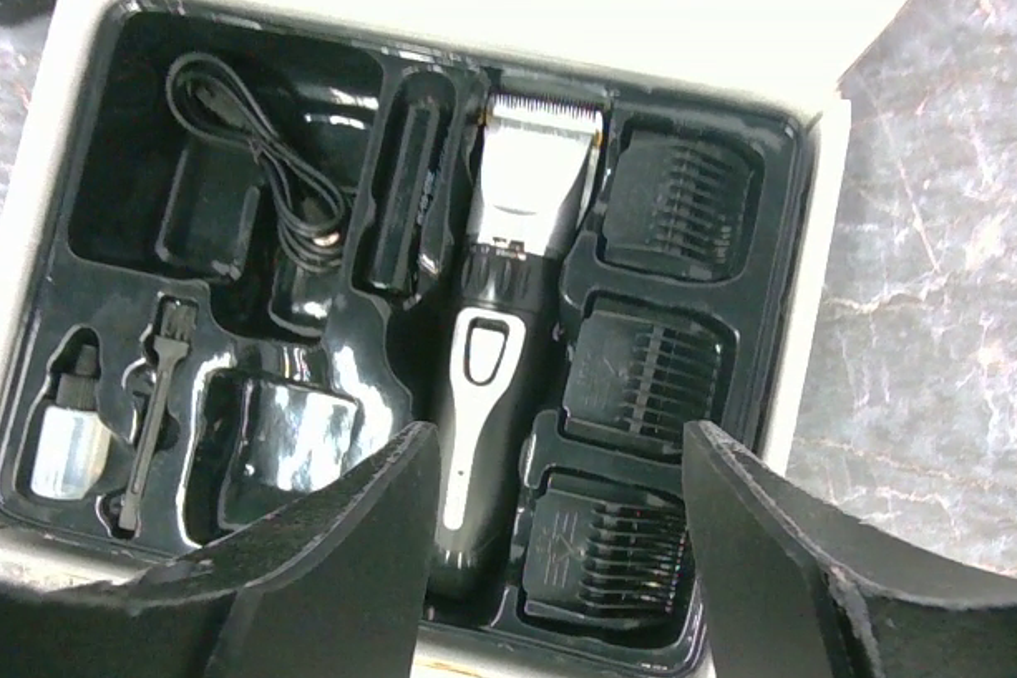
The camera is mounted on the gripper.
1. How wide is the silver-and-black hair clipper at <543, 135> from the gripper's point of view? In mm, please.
Roughly 35 millimeters.
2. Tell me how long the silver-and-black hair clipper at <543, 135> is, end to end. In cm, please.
It comes to about 18.0 centimeters.
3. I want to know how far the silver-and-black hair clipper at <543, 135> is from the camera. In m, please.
Maybe 0.258 meters.
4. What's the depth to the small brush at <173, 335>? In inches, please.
The small brush at <173, 335> sits about 9.8 inches away.
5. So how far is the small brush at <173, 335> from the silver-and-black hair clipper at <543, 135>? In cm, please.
It's about 14.8 centimeters.
